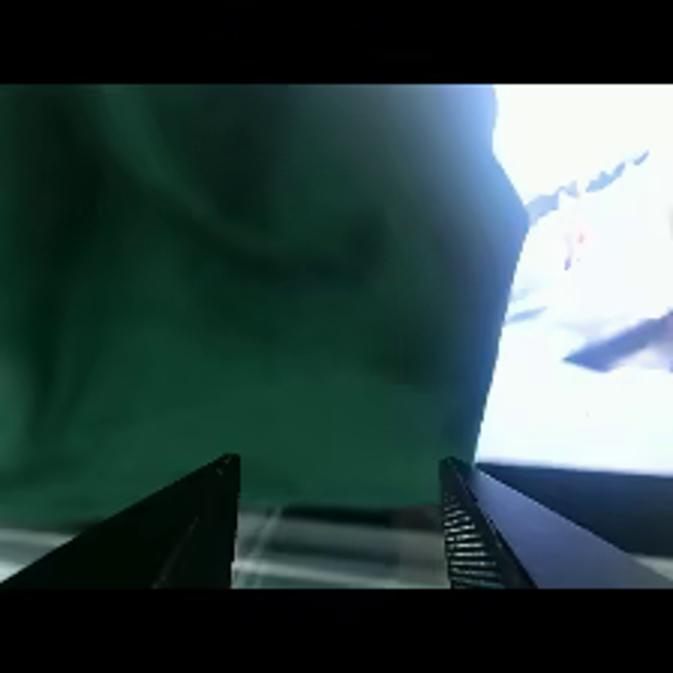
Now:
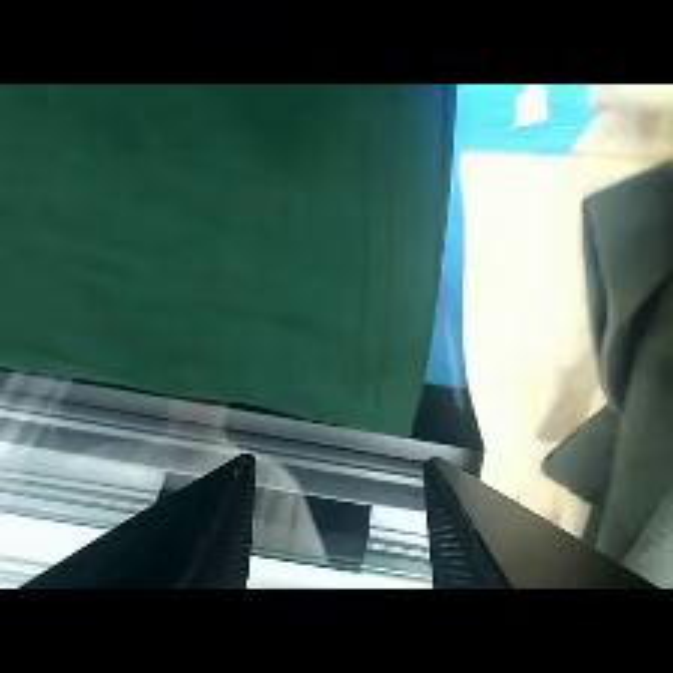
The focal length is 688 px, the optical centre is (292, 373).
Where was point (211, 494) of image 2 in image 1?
on the gripper
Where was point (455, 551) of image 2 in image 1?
on the gripper
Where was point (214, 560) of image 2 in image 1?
on the gripper
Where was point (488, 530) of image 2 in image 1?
on the gripper
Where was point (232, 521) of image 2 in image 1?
on the gripper
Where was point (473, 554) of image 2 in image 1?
on the gripper
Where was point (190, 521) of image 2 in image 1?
on the gripper
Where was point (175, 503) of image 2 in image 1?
on the gripper
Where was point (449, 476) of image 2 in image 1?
on the gripper
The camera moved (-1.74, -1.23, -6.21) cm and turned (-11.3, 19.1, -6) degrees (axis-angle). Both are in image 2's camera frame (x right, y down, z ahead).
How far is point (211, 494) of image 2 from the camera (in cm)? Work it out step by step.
Match in image 1: it moves with the camera, so can't triangulate
Depth ≈ 13.7 cm
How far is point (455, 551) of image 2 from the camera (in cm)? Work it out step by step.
Match in image 1: it moves with the camera, so can't triangulate
Depth ≈ 13.9 cm
